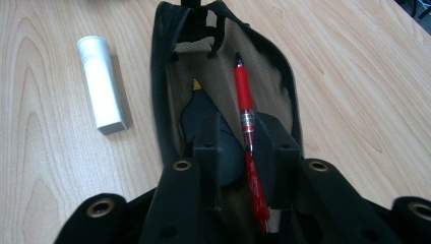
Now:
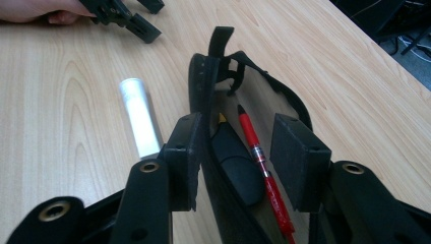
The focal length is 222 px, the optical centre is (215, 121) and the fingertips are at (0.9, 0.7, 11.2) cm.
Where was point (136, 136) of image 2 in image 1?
[94, 103]
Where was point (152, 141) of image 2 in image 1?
[113, 109]
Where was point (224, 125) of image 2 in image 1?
[199, 93]
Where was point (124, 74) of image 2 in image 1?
[88, 33]
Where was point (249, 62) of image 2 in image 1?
[229, 14]
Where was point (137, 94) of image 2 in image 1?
[97, 54]
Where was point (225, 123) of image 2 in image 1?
[200, 91]
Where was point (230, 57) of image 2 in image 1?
[206, 8]
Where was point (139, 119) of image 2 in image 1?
[98, 84]
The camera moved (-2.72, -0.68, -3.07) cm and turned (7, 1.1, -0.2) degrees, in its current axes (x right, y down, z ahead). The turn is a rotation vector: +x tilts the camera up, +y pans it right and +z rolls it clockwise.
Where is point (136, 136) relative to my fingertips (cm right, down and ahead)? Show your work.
In image 1: (94, 103)
Lens distortion: small
With the camera's turn undone = (94, 103) rotated by (-7, -1.1, 0.2) degrees = (89, 130)
Disparity in x = 89 - 136 = -47 px
Pixels from centre = 89 - 215 = -126 px
Depth = (focal length × move right - pixels from centre × move ahead) / disparity = (222 × (-2.72) - (-126) × (-3.07)) / (-47) = (-603.84 - 386.82) / (-47) = -990.66 / (-47) = 21.1 cm
Right of the camera = (x - centre x) × depth / focal length = (136 - 215) × 21.1 / 222 = -7.5 cm
Down from the camera = (y - centre y) × depth / focal length = (136 - 121) × 21.1 / 222 = 1.4 cm
Offset = (right, down, depth) - fingertips = (-7.5, 1.4, 21.1) - (0.9, 0.7, 11.2) = (-8.4, 0.7, 9.9) cm
Between the fingers? no
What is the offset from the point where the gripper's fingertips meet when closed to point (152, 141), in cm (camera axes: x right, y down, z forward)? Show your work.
In image 1: (113, 109)
Lens distortion: small
With the camera's turn undone = (113, 109) rotated by (-7, -1.1, 0.2) degrees = (108, 136)
Disparity in x = 108 - 152 = -44 px
Pixels from centre = 108 - 215 = -107 px
Depth = (focal length × move right - pixels from centre × move ahead) / disparity = (222 × (-2.72) - (-107) × (-3.07)) / (-44) = (-603.84 - 328.49) / (-44) = -932.33 / (-44) = 21.2 cm
Right of the camera = (x - centre x) × depth / focal length = (152 - 215) × 21.2 / 222 = -6.0 cm
Down from the camera = (y - centre y) × depth / focal length = (141 - 121) × 21.2 / 222 = 1.9 cm
Offset = (right, down, depth) - fingertips = (-6.0, 1.9, 21.2) - (0.9, 0.7, 11.2) = (-6.9, 1.2, 10.0) cm
Between the fingers? no
